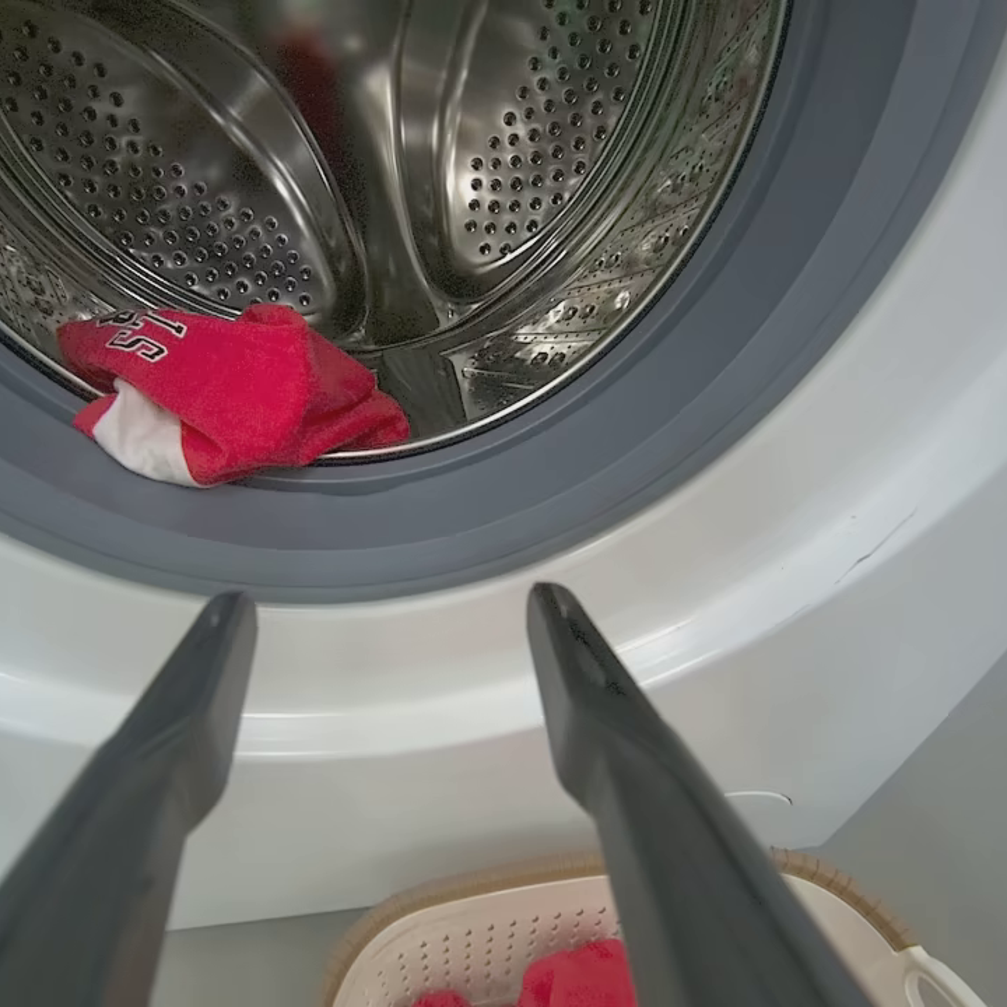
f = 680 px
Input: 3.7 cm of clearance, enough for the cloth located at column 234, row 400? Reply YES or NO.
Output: NO
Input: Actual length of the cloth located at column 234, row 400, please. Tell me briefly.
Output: 11.8 cm.
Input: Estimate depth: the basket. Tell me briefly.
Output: It's about 33.8 cm away.
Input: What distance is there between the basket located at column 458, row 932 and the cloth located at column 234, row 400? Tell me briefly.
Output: About 28.2 cm apart.
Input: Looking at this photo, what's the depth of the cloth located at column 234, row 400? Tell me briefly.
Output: Approximately 25.4 cm.
